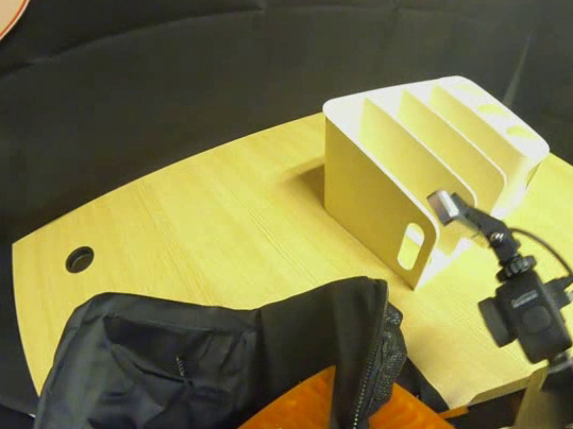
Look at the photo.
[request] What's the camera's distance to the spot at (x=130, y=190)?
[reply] about 0.688m
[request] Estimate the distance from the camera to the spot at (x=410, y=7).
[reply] about 0.633m
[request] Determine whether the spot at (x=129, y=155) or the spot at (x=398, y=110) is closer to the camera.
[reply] the spot at (x=398, y=110)
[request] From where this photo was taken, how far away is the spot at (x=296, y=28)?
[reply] about 0.587m
